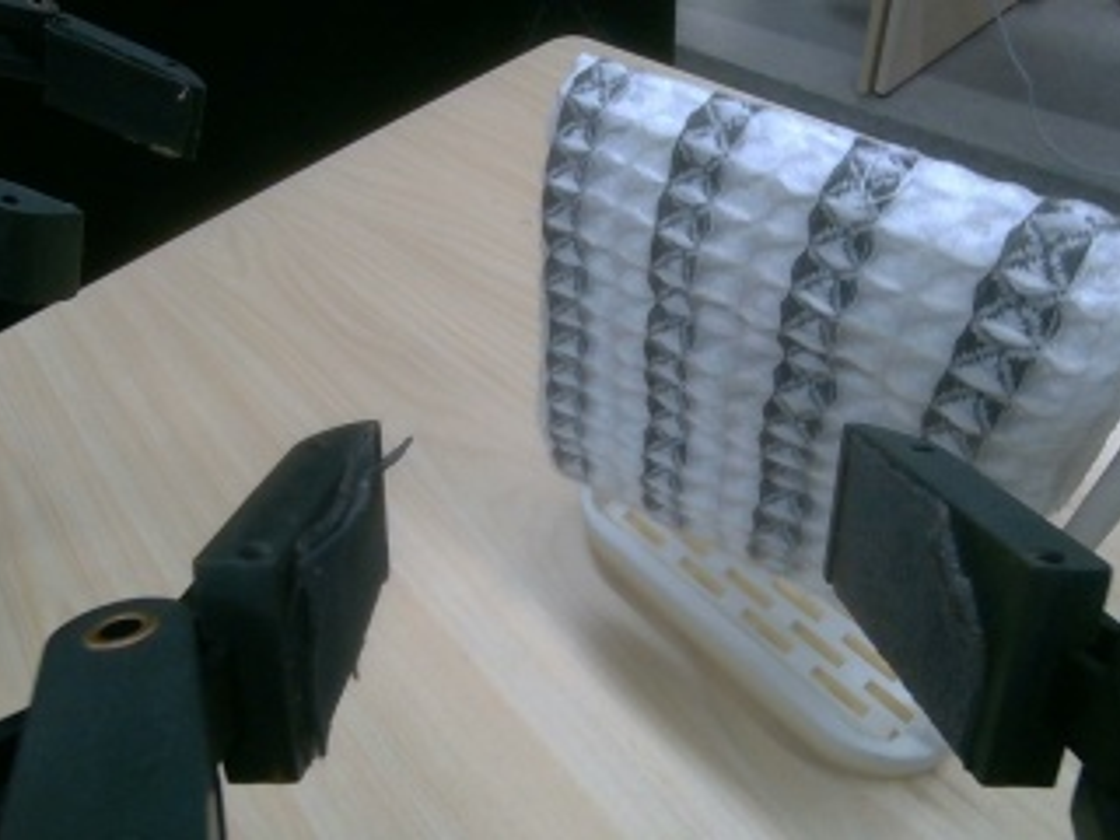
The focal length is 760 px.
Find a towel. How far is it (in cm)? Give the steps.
Position in the image: (810, 285)
Endpoints: (542, 268), (1101, 440)
Apparent size = √((1101 − 542)² + (440 − 268)²) = 585 px
True size ≈ 13.3 cm
Depth = focal length × true size ÷ apparent size = 760 × 13.3 ÷ 585 = 17.3 cm
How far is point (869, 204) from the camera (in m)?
0.143
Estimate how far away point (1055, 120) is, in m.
1.529
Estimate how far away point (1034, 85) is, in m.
1.618
